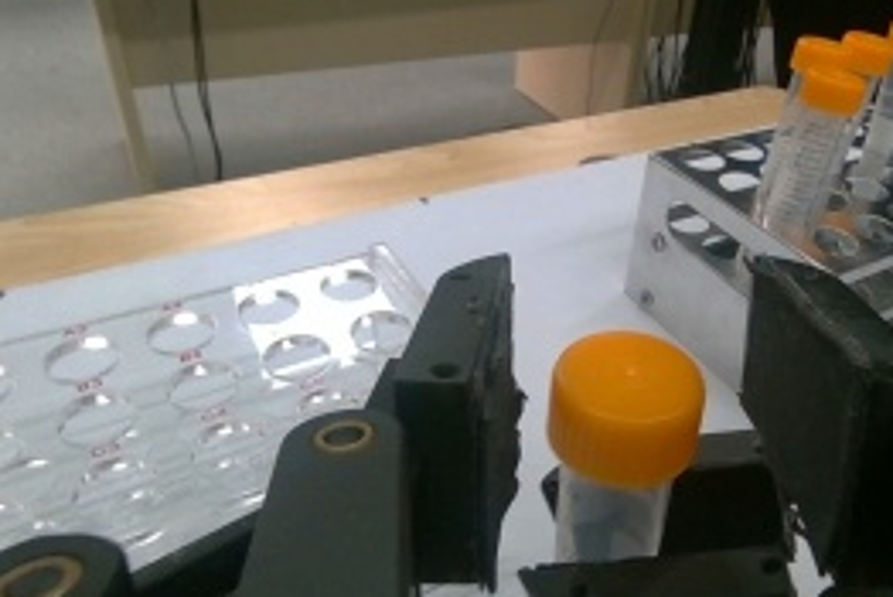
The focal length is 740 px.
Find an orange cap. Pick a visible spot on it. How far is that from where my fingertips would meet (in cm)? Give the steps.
Where the fingertips would meet: pixel (620, 319), depth ≈ 11.2 cm
Orange cap: pixel (628, 387), depth ≈ 9.9 cm
Ahead = object depth - fingertip depth = 9.9 - 11.2 = -1.3 cm
Right of the fingertips ≈ 0.0 cm
Down from the fingertips ≈ 0.9 cm
Straight-line distance = √(ahead² + right² + down²) = √((-1.3)² + 0.0² + 0.9²) = 1.6 cm
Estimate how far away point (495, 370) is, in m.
0.090
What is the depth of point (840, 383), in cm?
8.0
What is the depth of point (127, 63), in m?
1.311
